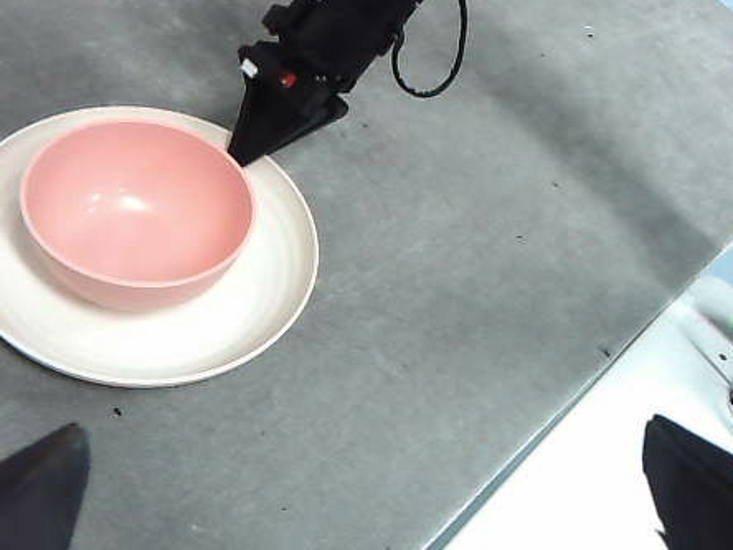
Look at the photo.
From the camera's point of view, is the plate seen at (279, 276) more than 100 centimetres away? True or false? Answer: false
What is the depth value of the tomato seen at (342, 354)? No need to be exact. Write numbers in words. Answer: no tomato visible
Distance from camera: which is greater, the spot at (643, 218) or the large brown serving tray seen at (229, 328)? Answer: not in the image
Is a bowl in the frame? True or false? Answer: true
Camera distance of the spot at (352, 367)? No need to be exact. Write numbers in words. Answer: forty-five centimetres
